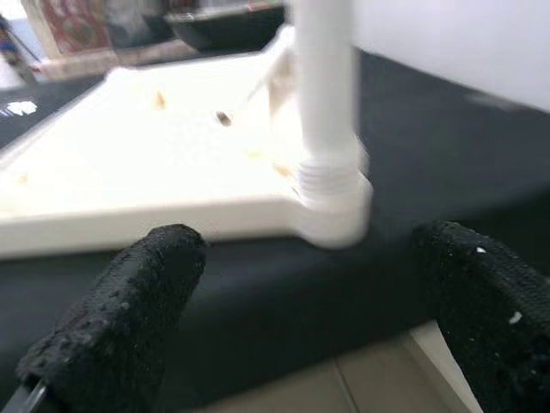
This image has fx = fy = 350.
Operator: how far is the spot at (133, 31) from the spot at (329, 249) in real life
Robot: Roughly 106.4 cm
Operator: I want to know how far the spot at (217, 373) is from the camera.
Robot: Roughly 26.7 cm
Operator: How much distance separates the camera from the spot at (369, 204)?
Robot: Roughly 29.8 cm
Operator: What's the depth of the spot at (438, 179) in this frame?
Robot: Roughly 32.5 cm
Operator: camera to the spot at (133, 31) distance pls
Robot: Roughly 104.0 cm
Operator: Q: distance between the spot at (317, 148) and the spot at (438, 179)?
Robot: Roughly 15.8 cm
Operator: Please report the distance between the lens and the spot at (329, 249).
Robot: Roughly 26.8 cm
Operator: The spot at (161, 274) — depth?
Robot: Roughly 7.6 cm
